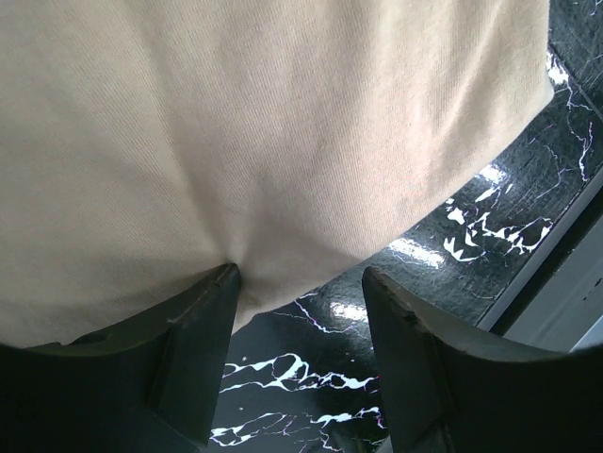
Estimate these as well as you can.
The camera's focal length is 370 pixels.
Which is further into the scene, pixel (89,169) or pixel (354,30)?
Pixel (89,169)

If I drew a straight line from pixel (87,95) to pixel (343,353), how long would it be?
0.18 m

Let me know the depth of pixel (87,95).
0.10 m

